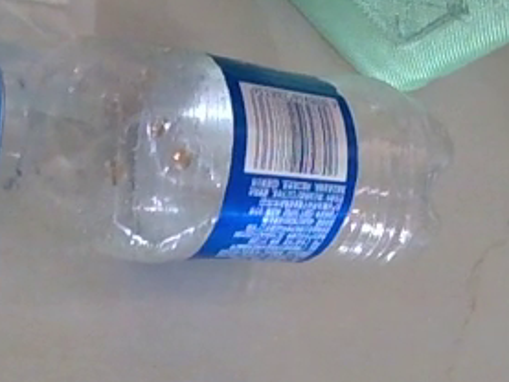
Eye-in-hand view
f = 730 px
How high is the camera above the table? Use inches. 7.6 inches.
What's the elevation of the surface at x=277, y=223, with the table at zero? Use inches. 1.9 inches.
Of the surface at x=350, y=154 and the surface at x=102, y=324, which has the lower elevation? The surface at x=102, y=324.
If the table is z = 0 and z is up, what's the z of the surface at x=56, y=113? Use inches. 1.8 inches.
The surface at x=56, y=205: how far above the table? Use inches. 1.6 inches.
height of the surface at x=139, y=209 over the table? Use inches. 1.9 inches.
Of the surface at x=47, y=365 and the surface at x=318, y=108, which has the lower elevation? The surface at x=47, y=365.
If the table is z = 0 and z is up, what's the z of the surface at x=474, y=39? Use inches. 1.9 inches.
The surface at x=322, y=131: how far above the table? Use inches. 2.3 inches.
